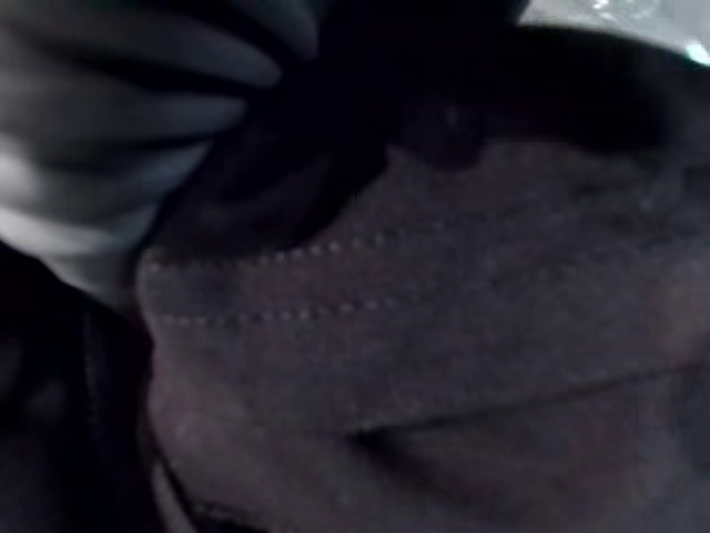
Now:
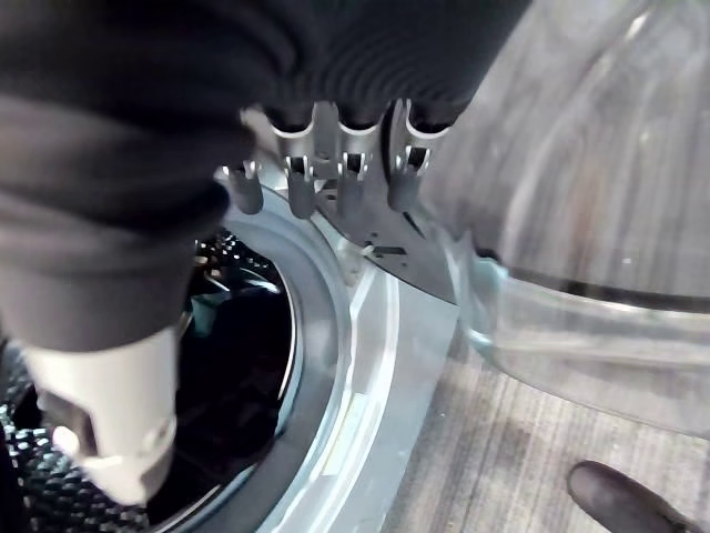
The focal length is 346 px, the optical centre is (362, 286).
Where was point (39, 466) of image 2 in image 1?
out of view
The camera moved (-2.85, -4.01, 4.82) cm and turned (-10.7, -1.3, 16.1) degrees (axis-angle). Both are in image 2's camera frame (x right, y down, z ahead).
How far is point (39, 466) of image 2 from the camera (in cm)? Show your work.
Match in image 1: out of view, so can't triangulate
Depth: about 48.4 cm
